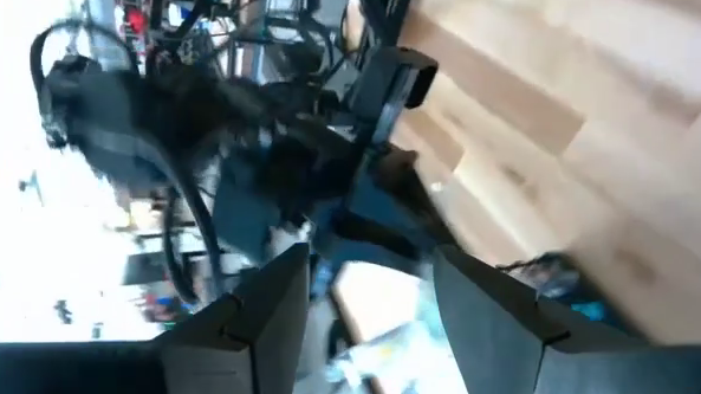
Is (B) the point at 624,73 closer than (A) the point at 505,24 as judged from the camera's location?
Yes

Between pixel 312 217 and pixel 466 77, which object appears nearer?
pixel 312 217

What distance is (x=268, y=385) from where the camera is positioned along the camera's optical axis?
0.066 metres

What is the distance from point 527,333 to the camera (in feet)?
0.218

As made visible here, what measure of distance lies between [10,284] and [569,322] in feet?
14.196

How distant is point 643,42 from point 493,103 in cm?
14.5

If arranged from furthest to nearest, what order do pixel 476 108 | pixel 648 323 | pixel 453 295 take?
1. pixel 476 108
2. pixel 648 323
3. pixel 453 295

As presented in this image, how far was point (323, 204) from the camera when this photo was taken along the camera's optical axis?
0.722ft

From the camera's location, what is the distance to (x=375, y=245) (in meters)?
0.224

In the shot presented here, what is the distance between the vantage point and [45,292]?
3.225 m

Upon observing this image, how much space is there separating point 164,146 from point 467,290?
176 mm

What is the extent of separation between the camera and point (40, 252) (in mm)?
3225

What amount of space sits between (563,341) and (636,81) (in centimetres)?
31.0

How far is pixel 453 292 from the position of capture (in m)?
0.100

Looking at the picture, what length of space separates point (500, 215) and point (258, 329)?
391 mm

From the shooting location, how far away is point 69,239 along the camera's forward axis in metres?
3.264

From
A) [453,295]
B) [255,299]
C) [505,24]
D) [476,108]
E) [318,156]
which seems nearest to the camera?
[255,299]

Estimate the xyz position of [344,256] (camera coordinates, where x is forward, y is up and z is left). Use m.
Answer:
(0.235, -0.036, 0.004)

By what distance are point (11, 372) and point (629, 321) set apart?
14.66 inches

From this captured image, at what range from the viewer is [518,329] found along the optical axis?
70mm

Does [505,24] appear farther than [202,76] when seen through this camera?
Yes

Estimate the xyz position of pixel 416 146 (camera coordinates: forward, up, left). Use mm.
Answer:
(540, 71, -92)

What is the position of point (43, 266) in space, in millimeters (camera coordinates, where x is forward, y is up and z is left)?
(3227, -601, 2646)
